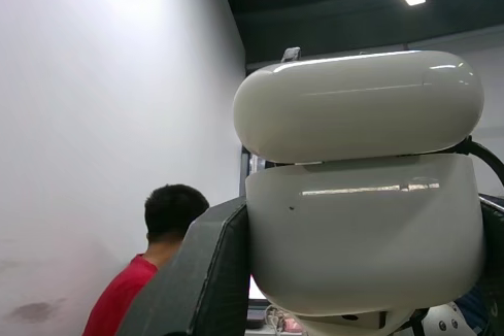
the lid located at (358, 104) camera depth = 3.2 inches
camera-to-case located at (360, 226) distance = 3.4 inches
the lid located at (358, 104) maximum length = 2.0 inches
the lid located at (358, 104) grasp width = 0.8 inches
